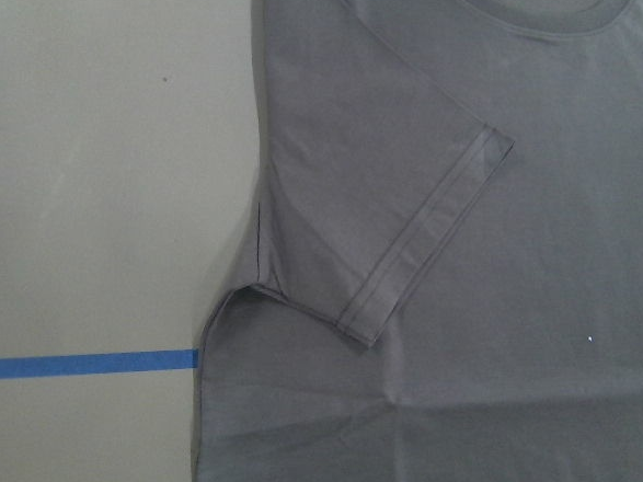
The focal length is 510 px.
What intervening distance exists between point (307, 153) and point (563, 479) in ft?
0.790

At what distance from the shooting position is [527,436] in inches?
11.54

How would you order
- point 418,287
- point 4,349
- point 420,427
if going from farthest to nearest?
point 418,287, point 420,427, point 4,349

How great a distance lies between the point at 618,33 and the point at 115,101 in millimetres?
367

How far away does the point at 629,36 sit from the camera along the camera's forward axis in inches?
15.40

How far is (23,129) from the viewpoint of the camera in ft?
0.933

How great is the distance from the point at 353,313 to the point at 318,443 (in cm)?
7.2

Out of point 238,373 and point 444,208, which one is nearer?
point 238,373

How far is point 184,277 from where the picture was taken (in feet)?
0.921

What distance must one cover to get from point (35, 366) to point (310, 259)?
154 mm

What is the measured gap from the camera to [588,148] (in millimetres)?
356

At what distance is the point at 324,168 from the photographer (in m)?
0.314

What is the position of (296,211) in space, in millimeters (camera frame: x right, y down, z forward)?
(-15, -17, 303)

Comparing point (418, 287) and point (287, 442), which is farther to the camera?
point (418, 287)

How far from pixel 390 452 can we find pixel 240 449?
0.265 ft

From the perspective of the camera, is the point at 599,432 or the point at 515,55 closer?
the point at 599,432

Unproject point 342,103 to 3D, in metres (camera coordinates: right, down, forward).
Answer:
(0.013, -0.088, 0.328)

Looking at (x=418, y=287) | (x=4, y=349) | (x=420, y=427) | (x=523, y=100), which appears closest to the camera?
(x=4, y=349)

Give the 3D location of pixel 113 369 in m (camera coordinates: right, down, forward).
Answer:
(-0.107, 0.066, 0.262)

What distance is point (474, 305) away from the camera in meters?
0.309

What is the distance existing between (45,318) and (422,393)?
0.207 meters

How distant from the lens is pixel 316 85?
12.90 inches

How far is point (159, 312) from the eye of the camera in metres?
0.273
